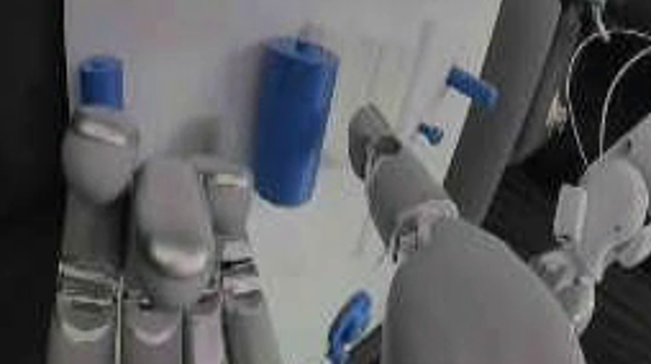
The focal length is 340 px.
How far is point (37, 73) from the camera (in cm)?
9.9
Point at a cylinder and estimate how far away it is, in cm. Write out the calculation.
Location: (298, 121)
Edges: (256, 118), (327, 126)
Size in pixels = √((327 − 256)² + (126 − 118)²) = 71 px
Physical size ≈ 3.2 cm
Distance = focal length × physical size ÷ size in pixels = 340 × 3.2 ÷ 71 = 15.3 cm
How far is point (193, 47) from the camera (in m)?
0.131
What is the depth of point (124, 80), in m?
0.119
